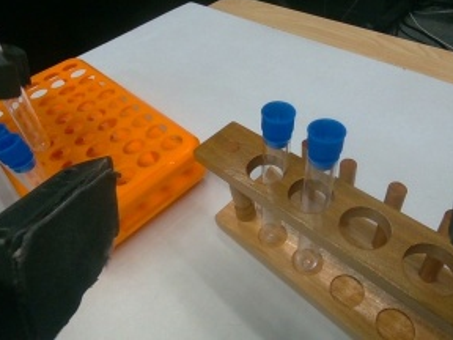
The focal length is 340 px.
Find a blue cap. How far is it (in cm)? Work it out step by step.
Position in the image: (277, 110)
Edge pixels: (278, 101), (278, 147)
Apparent size = 147 − 101 = 46 px
Physical size ≈ 2.2 cm
Depth = focal length × physical size / apparent size = 340 × 2.2 / 46 = 16.3 cm
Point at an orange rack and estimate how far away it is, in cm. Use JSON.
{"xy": [99, 121], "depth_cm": 30.3}
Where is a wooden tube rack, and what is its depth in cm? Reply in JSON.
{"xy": [397, 287], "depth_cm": 13.5}
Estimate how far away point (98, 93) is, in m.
0.34
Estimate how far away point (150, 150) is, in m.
0.27
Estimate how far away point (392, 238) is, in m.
0.15
